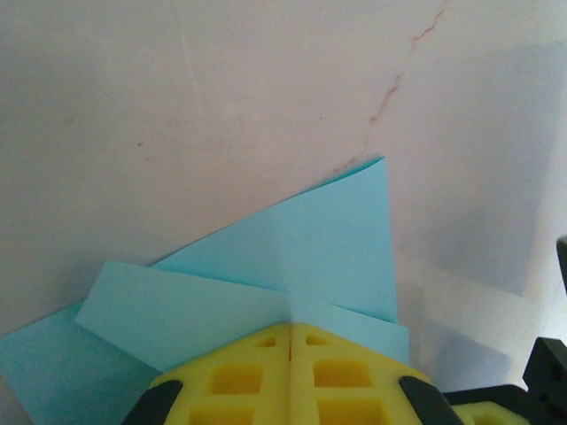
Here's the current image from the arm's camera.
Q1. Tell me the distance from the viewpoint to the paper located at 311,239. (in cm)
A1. 9.2 cm

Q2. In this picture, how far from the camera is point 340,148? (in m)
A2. 0.091 m

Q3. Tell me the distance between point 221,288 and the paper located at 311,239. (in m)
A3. 0.027 m

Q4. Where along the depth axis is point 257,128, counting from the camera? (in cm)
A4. 7.5 cm

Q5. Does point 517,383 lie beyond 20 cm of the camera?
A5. Yes

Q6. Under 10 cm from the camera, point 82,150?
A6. Yes

